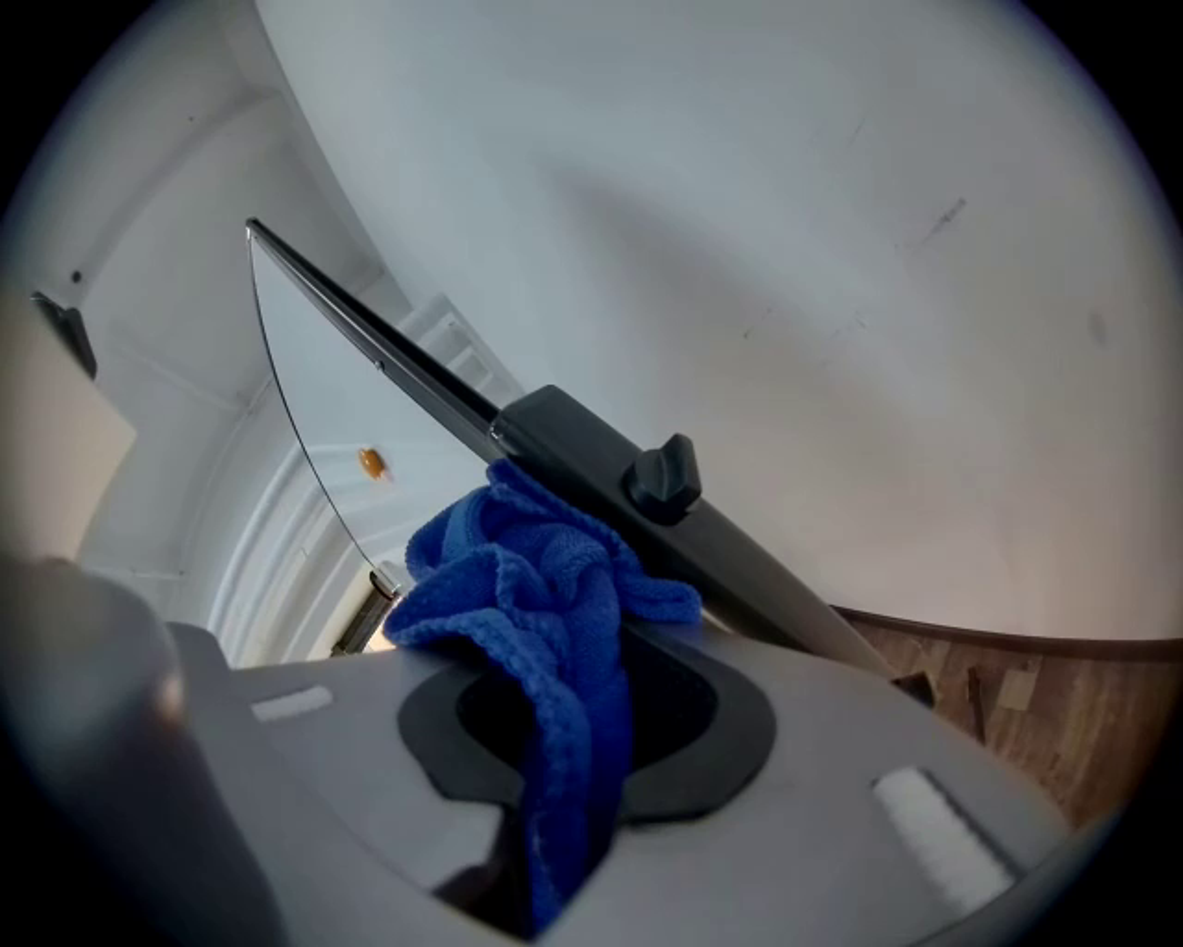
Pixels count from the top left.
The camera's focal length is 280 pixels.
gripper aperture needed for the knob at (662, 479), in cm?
Roughly 2.9 cm
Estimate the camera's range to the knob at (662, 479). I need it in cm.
Roughly 9.9 cm
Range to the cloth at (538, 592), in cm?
Roughly 8.5 cm
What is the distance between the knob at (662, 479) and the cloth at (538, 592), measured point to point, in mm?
Roughly 57 mm
